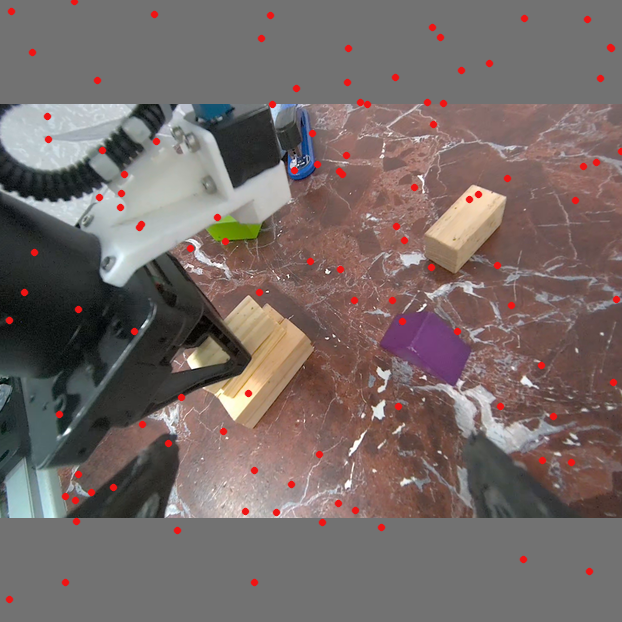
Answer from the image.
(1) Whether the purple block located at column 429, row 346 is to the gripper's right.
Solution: Yes.
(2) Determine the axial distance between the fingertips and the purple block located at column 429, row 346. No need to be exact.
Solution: I'd say 9 centimeters.
